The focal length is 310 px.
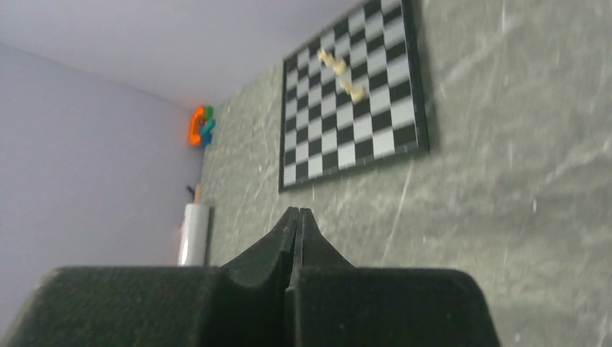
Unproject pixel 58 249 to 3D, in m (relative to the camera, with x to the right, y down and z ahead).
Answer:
(-0.601, 0.184, 0.734)

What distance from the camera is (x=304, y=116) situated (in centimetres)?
61.7

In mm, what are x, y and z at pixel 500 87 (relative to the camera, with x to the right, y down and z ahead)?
(230, -103, 379)

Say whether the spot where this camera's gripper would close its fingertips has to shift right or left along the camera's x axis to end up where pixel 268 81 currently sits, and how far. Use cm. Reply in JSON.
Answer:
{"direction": "left", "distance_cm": 10.3}

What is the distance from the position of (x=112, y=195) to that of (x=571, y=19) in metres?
0.985

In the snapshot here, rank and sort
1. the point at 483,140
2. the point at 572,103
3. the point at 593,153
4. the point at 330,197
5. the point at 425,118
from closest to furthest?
the point at 593,153, the point at 572,103, the point at 483,140, the point at 425,118, the point at 330,197

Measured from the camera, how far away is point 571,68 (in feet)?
1.082

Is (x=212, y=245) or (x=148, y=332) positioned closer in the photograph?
(x=148, y=332)

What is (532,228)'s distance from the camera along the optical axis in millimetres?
325

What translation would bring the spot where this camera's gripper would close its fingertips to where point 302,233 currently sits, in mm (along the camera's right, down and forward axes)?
(3, 2, -45)

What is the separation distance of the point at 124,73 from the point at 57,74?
15.5 cm

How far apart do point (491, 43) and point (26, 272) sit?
993 millimetres

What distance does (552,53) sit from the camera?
1.136 feet

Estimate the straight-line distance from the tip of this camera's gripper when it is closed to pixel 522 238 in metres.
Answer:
0.296

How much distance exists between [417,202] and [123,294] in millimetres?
428

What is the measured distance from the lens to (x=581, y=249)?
0.293m

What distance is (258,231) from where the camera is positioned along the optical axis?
684 millimetres

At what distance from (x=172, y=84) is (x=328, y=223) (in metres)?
0.659

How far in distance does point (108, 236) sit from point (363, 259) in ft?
2.286

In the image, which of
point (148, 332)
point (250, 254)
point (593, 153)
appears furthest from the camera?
point (593, 153)

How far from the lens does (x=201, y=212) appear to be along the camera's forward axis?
82.9 centimetres

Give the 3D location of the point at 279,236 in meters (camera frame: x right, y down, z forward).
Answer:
(-0.010, 0.021, 0.102)

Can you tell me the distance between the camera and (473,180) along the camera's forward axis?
14.91 inches

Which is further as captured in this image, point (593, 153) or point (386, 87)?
point (386, 87)

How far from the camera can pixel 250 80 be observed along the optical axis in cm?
86.5

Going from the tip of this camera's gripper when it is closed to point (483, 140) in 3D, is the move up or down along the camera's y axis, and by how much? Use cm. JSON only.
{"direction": "up", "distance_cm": 5.7}

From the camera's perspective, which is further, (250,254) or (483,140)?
(483,140)
